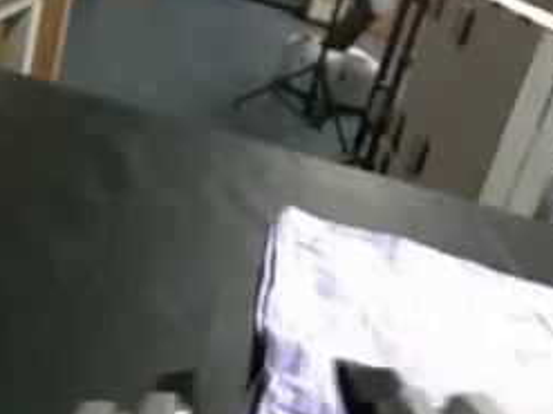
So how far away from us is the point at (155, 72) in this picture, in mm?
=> 3485 mm.
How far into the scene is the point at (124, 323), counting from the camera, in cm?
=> 31.7 cm.
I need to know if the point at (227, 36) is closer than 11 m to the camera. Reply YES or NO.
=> YES.
